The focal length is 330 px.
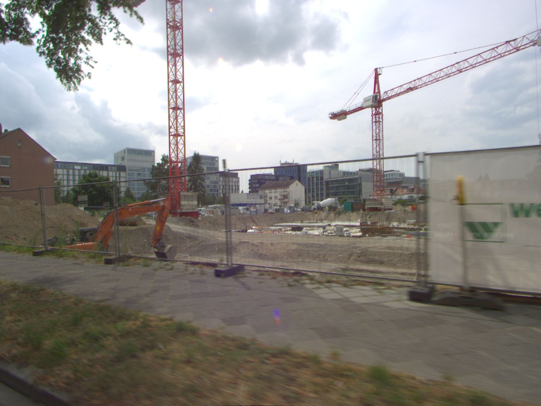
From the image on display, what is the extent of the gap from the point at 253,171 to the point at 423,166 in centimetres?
285

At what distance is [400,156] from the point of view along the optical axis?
500cm

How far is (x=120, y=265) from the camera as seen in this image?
25.0ft

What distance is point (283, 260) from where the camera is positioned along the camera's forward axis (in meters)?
27.4

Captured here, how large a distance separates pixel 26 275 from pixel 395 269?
74.9 feet

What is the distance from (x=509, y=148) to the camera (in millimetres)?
4380

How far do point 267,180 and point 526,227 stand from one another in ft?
12.4

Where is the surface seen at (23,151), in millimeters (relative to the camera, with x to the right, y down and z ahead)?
(-36114, -7281, 46884)

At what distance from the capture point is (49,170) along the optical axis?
5002 centimetres

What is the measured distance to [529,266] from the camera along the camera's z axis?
14.0 feet

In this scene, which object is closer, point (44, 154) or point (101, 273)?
point (101, 273)

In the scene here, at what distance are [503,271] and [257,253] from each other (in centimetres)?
2508

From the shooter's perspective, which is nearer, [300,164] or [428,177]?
[428,177]

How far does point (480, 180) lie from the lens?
4544 mm

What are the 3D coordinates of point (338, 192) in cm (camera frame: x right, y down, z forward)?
(113, -16, 556)

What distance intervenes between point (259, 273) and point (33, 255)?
15138mm

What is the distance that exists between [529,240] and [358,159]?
2.37m

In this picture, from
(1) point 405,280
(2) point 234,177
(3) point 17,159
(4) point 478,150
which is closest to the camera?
(4) point 478,150

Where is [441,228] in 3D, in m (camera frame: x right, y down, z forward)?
(2.40, 0.35, 4.79)

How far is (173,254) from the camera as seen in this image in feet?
90.6

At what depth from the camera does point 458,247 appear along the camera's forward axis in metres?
4.70

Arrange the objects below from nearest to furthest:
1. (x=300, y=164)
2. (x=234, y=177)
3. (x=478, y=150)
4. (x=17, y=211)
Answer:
(x=478, y=150), (x=300, y=164), (x=234, y=177), (x=17, y=211)

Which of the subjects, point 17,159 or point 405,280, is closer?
point 405,280
